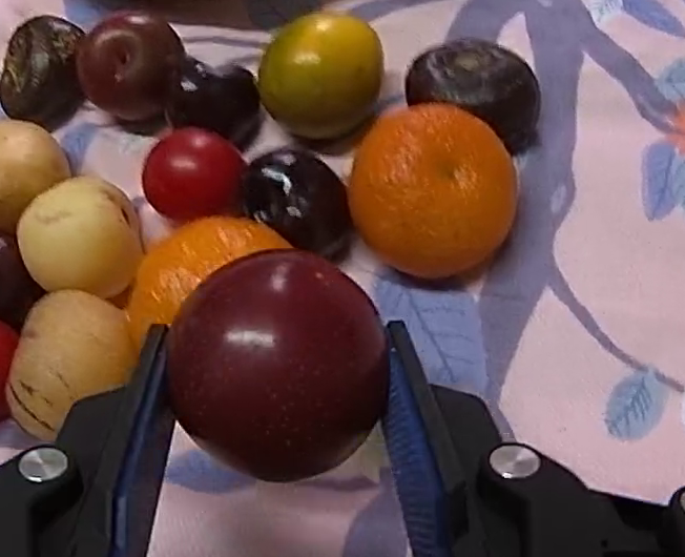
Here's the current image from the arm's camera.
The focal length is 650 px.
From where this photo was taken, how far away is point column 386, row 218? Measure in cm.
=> 15.9
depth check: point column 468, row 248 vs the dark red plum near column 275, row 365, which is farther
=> point column 468, row 248
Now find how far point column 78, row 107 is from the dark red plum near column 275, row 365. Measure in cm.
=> 17.6
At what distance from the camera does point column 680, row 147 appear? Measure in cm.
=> 17.7
